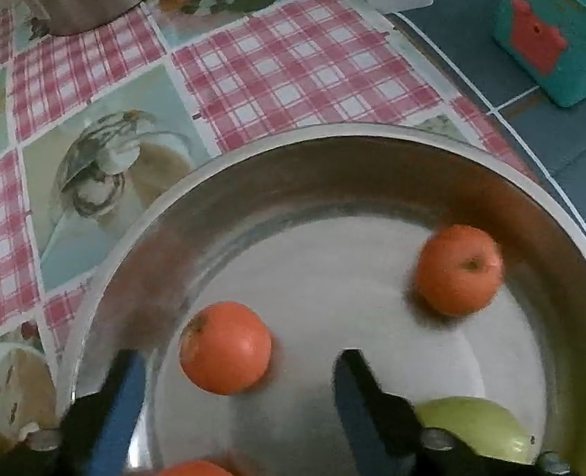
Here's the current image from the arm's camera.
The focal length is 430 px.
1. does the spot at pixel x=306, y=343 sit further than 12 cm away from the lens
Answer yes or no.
yes
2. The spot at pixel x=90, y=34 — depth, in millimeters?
283 mm
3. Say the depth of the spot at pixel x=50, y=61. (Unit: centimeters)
27.4 cm
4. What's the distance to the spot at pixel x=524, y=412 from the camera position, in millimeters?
151 mm
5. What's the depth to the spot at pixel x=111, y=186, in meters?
0.218 m
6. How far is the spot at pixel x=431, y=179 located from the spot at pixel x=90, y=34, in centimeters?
27.9 cm
